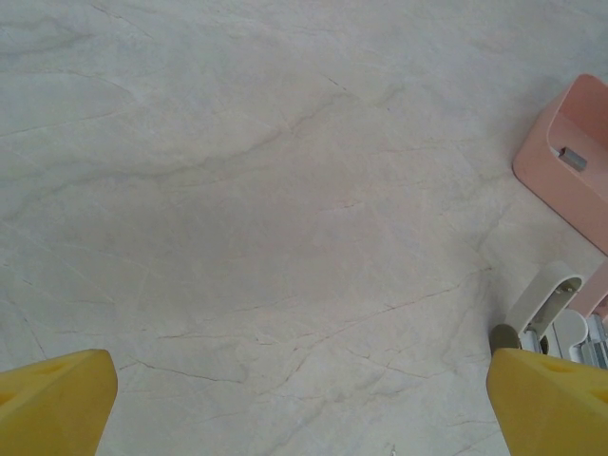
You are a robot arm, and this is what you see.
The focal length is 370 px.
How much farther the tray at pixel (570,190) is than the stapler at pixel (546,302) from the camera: 64 mm.
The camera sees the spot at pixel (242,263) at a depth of 244 mm.
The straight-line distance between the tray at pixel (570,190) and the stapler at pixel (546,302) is 122 mm.
